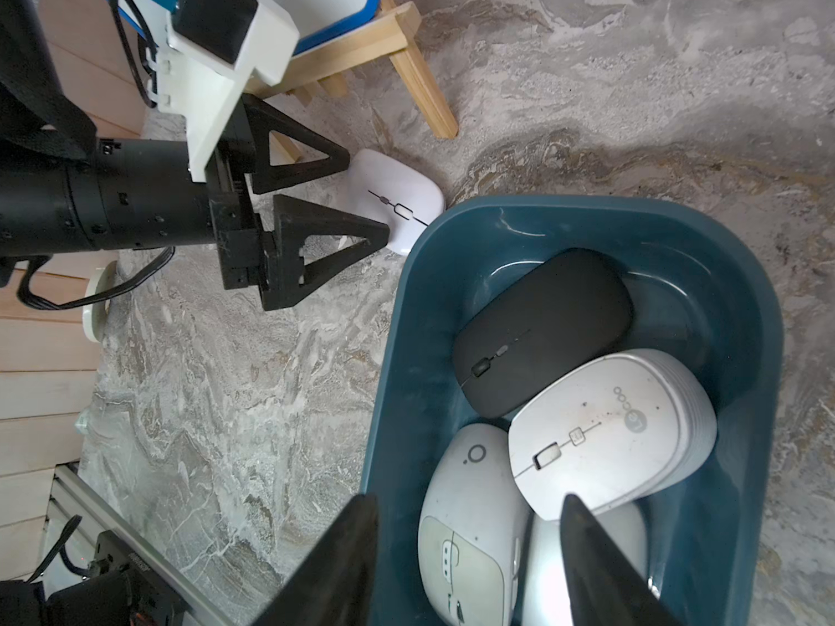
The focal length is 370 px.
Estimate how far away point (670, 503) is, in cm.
19.0
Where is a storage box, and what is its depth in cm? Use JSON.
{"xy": [764, 318], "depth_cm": 13.0}
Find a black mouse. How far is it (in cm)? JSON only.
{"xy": [545, 329], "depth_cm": 21.0}
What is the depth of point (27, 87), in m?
0.158
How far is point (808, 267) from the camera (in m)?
0.174
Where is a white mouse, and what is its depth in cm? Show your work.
Position in the image: (607, 428)
Endpoints: (511, 469), (706, 394)
Size in pixels = sqrt((706 - 511)^2 + (469 - 394)^2) = 209 px
Actual size ≈ 10.0 cm
Depth = focal length * actual size / size in pixels = 370 * 10.0 / 209 = 17.7 cm
